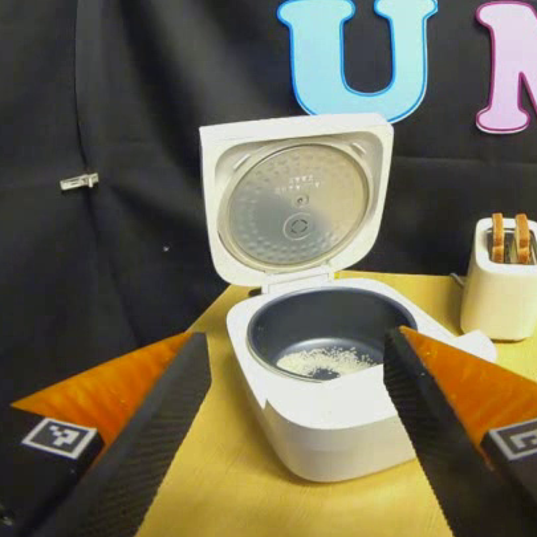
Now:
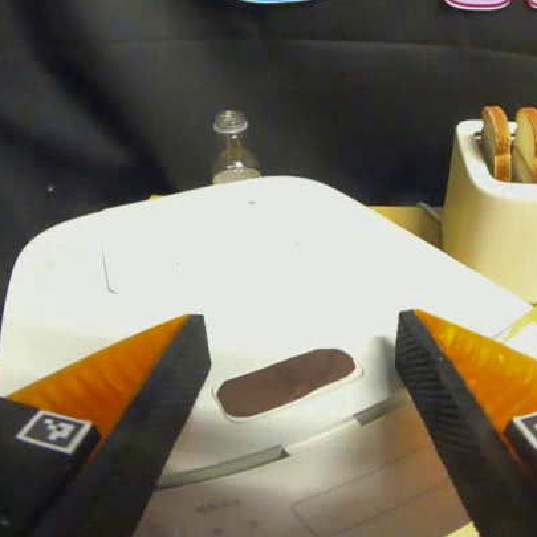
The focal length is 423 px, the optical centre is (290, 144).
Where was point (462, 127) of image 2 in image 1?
[480, 223]
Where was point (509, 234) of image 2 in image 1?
[498, 297]
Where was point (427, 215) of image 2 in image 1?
[455, 281]
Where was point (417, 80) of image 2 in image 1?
[454, 184]
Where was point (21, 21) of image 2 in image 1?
[154, 120]
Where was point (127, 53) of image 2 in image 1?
hidden
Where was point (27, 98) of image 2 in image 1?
[155, 179]
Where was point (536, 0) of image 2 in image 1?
out of view
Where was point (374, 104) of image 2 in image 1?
[423, 201]
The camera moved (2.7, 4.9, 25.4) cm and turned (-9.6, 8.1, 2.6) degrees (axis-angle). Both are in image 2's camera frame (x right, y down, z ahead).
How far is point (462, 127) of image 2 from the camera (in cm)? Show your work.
Same point in image 1: (480, 223)
Lens distortion: too large to triangulate
Depth ≈ 48.2 cm
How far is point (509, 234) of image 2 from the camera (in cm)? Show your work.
Same point in image 1: (498, 297)
Lens distortion: too large to triangulate
Depth ≈ 34.9 cm
